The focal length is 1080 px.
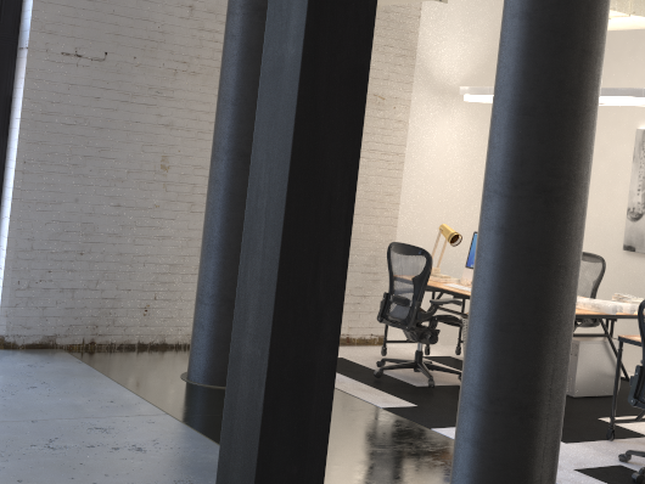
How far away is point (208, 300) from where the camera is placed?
7842 millimetres

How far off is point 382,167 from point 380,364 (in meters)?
1.98

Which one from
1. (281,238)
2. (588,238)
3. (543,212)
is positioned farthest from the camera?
(588,238)

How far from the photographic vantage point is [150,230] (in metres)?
8.91

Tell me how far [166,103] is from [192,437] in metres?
3.34

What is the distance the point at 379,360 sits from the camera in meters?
9.51

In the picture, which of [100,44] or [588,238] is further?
[588,238]

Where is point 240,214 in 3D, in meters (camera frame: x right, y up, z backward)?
(-0.58, 0.20, -7.75)

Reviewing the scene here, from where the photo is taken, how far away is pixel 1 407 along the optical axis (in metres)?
6.68

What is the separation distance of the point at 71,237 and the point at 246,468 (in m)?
6.70

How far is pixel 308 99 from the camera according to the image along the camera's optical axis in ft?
6.74

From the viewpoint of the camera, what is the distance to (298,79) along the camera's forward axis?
6.70 feet

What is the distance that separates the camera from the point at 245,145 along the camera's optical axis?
7.71 metres

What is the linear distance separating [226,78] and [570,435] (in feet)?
11.4

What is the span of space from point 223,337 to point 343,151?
19.1ft

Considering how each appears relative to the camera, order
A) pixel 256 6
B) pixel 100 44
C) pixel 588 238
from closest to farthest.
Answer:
pixel 256 6 → pixel 100 44 → pixel 588 238

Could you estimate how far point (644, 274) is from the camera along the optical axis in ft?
33.3

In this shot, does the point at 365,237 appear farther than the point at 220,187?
Yes

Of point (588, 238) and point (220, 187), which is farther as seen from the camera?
point (588, 238)

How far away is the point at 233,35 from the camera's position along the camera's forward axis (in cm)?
772

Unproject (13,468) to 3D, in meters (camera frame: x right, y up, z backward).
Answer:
(-1.53, -1.12, -5.54)

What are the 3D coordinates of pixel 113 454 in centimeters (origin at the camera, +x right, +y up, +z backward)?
(-112, -114, -595)

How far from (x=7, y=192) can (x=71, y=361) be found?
139 cm
